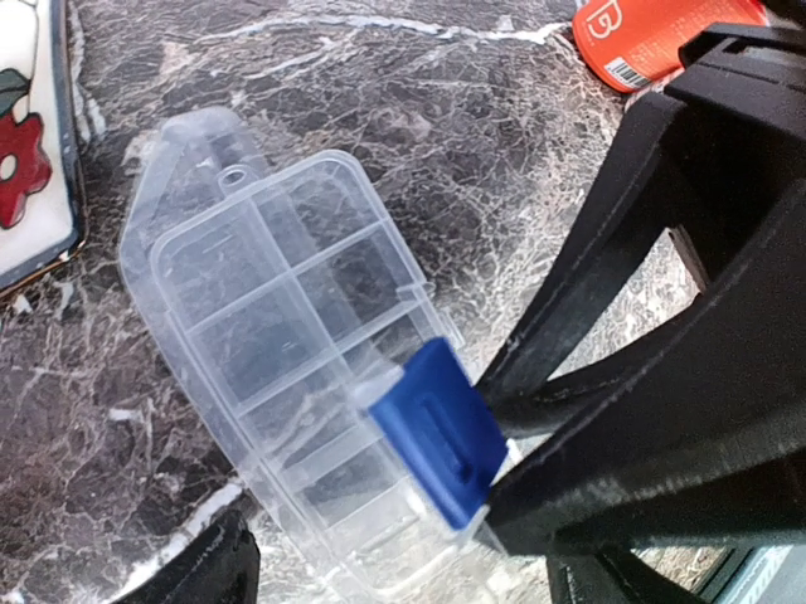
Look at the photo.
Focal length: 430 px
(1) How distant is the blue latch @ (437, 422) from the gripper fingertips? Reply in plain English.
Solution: About 46 millimetres straight-line.
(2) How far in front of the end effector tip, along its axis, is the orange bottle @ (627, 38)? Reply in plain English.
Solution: About 117 millimetres along the axis.
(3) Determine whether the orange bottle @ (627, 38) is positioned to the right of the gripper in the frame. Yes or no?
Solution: yes
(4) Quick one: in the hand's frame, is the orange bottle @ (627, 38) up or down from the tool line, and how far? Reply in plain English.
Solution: 134 millimetres up in the tool frame.
